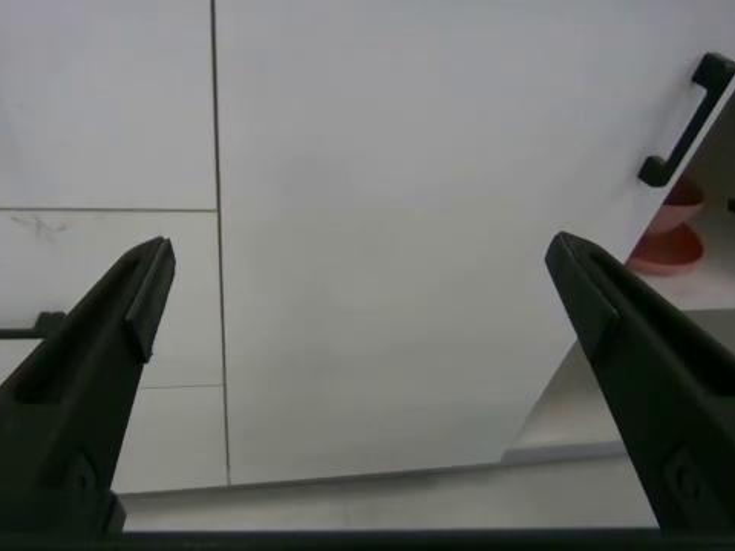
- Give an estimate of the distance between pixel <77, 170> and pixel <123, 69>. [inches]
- 3.2 inches.
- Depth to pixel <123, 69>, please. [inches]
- 11.9 inches.
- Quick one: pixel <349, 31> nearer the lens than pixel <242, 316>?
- Yes.
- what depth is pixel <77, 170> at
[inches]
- 13.2 inches.
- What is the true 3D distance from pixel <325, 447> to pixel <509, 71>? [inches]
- 18.4 inches.
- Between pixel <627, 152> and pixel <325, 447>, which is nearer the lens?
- Pixel <627, 152>.
